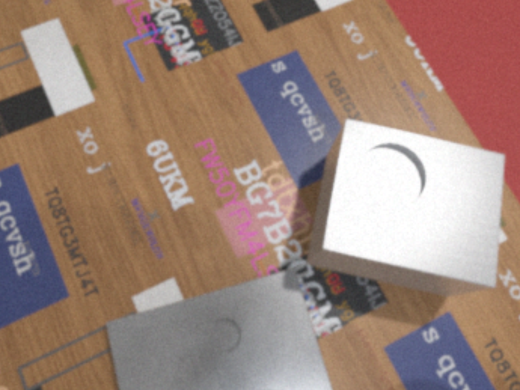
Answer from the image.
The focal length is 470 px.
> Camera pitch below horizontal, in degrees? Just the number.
73
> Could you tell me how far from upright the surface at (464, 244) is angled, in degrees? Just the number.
90
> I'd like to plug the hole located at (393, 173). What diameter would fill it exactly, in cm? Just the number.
4.3
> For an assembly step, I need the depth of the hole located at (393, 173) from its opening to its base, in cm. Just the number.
0.8
